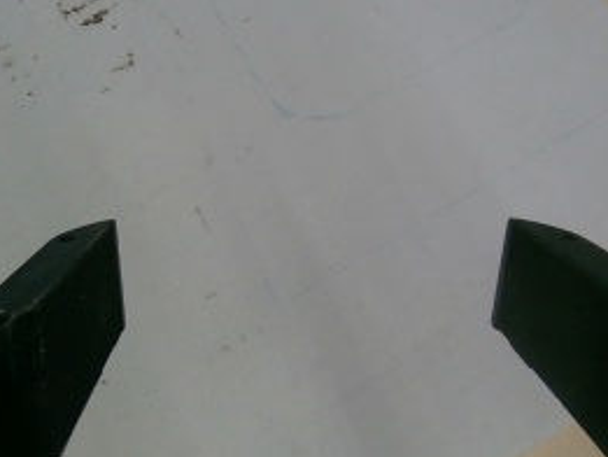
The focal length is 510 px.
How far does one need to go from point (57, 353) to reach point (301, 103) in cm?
22.5

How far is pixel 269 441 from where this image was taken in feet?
0.81

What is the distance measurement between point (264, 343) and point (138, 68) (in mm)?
163

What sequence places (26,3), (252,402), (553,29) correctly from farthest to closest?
(553,29)
(26,3)
(252,402)

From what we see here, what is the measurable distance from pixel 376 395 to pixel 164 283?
12.0cm

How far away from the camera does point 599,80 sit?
29.5cm

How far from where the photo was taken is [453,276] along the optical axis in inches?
10.57

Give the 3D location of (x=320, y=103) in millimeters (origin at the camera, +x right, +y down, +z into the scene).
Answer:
(8, -68, 277)

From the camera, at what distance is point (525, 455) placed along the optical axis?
0.845 feet

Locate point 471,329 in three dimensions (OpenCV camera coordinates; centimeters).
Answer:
(8.4, 5.1, 26.5)

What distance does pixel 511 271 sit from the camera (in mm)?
99

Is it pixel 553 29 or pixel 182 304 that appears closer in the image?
pixel 182 304

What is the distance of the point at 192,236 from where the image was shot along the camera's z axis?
0.850 feet

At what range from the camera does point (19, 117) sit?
0.854ft

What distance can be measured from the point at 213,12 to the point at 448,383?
0.23 m

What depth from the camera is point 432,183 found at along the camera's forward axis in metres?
0.28

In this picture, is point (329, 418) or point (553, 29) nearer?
point (329, 418)

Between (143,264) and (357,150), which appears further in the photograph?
(357,150)

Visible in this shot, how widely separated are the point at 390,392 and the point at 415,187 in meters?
0.11

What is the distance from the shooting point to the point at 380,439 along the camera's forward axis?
0.826 ft

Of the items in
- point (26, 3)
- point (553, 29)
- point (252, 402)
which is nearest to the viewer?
point (252, 402)

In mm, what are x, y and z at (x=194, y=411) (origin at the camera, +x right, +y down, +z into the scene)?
(-54, 90, 245)

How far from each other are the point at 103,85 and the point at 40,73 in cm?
3.6
